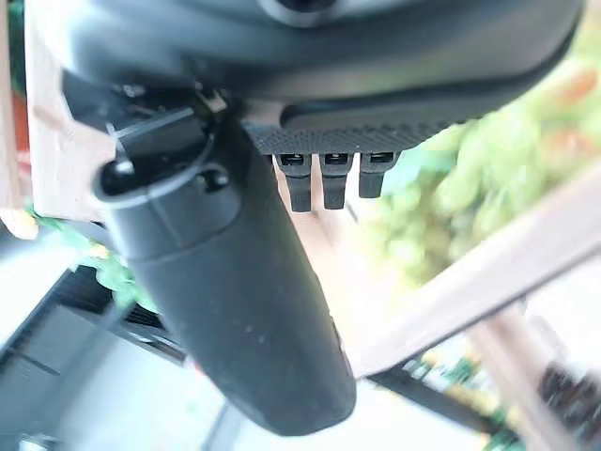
Point (452,76) or point (87,168), which one's closer? point (452,76)
Is point (249,279) further back in the scene than point (502,184)? (Y/N) N.
Say the depth of point (247,141). Answer in metres. Number only. 0.060
